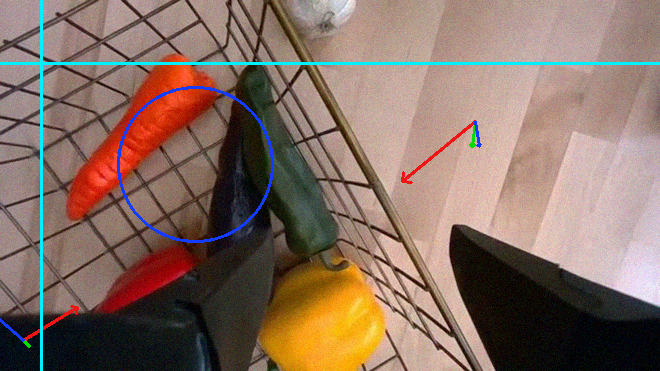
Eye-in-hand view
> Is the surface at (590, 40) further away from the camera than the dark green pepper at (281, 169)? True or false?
true
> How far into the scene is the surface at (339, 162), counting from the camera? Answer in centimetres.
26.8 cm
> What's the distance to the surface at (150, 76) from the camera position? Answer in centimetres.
21.4 cm
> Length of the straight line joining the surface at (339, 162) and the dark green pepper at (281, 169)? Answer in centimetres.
7.8 cm
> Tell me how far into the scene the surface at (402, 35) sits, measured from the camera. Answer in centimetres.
25.9 cm
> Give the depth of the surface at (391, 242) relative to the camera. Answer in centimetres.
28.3 cm
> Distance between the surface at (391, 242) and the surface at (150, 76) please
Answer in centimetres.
21.7 cm
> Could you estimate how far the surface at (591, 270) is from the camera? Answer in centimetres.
31.1 cm
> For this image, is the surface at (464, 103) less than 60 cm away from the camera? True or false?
true
